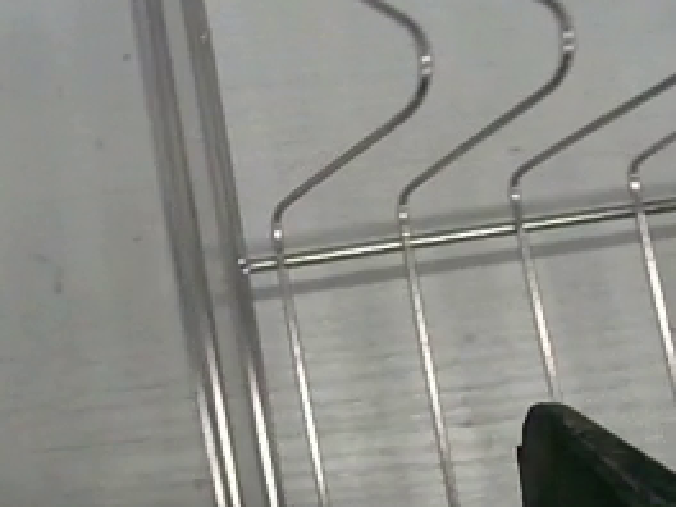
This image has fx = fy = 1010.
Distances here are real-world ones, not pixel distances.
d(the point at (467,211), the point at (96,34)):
4.5 inches
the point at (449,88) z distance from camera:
11.4 inches
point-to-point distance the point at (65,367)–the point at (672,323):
6.5 inches
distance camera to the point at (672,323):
11.1 inches
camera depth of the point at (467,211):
11.1 inches
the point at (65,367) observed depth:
10.0 inches
